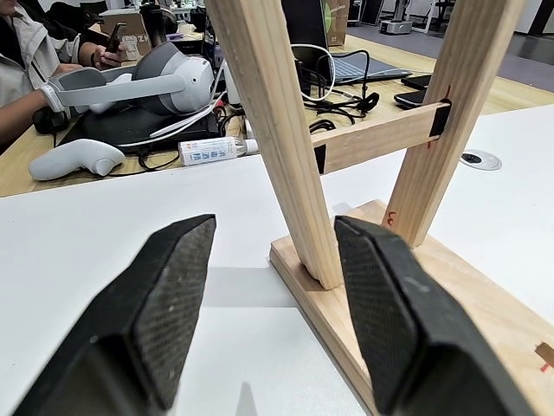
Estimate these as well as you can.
Give me the range from the camera to the point at (254, 255). Answer in centimetres. 26.5
Give me the range from the camera to the point at (413, 132). Answer in centimetres. 18.5
Give me the range from the camera to the point at (294, 98). Answer in centimetres. 11.9
Give me the range from the camera to the point at (280, 334). Answer in centimetres. 20.5
Give me the range from the camera to the point at (279, 147). Answer in centimetres. 13.0
